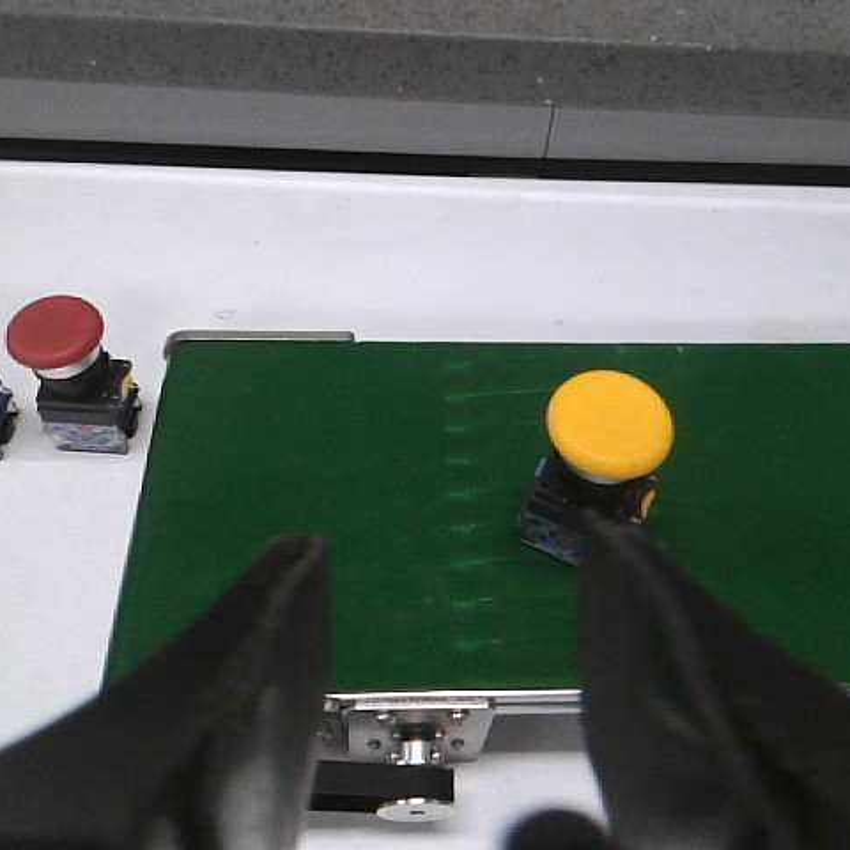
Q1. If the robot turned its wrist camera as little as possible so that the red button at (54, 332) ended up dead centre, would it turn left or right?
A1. Left.

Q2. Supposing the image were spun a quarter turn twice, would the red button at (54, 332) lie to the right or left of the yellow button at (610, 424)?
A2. Right.

